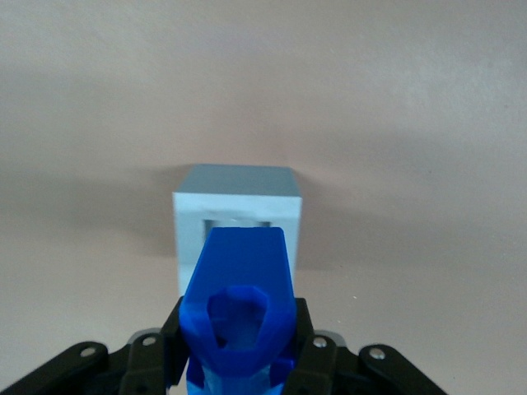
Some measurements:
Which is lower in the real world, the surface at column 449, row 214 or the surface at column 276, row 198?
The surface at column 449, row 214.
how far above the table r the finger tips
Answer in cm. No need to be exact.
16 centimeters.
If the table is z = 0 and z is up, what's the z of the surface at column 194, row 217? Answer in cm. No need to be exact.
8 centimeters.
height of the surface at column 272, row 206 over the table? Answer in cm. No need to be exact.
8 centimeters.
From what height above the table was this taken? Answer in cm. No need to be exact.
29 centimeters.
